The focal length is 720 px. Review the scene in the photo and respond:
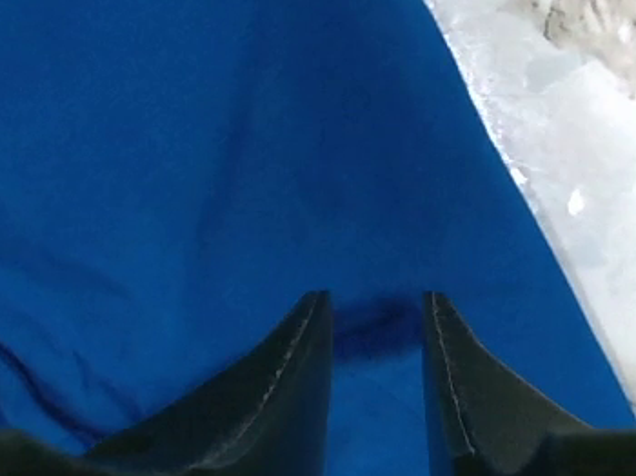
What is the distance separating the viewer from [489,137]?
16.2cm

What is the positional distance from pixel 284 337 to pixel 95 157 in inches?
2.68

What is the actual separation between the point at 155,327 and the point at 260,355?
2.91 inches

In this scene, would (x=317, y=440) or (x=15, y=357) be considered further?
(x=15, y=357)

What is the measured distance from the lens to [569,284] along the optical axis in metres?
0.18

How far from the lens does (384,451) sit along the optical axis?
0.642 ft

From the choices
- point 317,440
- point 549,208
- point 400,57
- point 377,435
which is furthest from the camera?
point 377,435

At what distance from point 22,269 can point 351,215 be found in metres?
0.08

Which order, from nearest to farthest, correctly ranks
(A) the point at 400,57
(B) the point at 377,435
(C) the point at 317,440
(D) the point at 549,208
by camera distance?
(C) the point at 317,440 → (A) the point at 400,57 → (D) the point at 549,208 → (B) the point at 377,435

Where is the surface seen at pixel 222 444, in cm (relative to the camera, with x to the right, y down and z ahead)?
(-1.0, 2.2, 7.7)

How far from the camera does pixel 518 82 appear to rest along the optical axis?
15.6 centimetres

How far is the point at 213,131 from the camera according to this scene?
0.518 feet

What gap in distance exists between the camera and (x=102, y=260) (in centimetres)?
17.1

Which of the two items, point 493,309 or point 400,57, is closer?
point 400,57

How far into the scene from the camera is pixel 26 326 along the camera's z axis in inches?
6.96

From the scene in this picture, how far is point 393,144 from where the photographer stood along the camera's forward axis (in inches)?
6.21

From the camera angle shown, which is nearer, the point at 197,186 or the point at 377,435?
the point at 197,186

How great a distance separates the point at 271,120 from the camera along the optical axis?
6.17 inches

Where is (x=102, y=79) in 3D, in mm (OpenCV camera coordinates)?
(-44, -33, 153)

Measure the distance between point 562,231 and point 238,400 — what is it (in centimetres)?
11.0

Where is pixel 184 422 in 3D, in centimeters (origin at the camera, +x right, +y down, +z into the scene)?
(-1.5, 2.1, 8.6)

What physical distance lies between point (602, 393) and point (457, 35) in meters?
0.11

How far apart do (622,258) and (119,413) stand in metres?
0.14
